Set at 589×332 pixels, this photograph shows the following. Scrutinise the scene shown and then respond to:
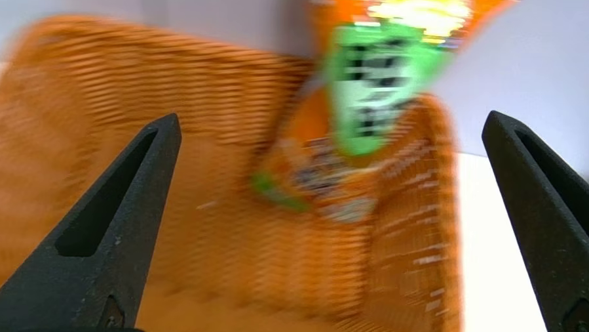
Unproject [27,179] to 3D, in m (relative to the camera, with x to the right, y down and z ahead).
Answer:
(-0.167, 0.008, 0.265)

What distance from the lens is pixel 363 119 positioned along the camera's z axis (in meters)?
0.23

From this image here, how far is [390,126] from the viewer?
0.24 metres

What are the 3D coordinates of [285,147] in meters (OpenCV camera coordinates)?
(-0.006, -0.013, 0.286)

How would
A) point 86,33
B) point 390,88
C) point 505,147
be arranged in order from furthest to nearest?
point 86,33, point 390,88, point 505,147

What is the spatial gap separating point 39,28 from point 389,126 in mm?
231

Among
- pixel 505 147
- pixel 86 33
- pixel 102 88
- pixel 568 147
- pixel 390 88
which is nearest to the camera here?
pixel 505 147

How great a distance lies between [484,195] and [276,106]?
0.700 feet

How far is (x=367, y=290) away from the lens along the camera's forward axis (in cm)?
32.1

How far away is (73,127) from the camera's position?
0.30 meters

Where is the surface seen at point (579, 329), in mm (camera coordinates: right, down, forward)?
(52, 30, 79)

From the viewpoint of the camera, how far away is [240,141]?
1.159 ft

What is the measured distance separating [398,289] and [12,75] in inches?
11.07

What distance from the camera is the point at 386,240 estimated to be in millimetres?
320

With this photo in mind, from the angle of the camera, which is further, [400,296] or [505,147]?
[400,296]

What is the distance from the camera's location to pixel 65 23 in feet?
0.90

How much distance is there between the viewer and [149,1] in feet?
0.88

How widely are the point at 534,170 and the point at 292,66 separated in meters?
0.22

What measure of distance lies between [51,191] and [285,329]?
180 mm

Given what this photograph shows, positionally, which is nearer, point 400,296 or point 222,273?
point 400,296

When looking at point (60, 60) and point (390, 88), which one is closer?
point (390, 88)

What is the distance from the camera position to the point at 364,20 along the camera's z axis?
8.33 inches
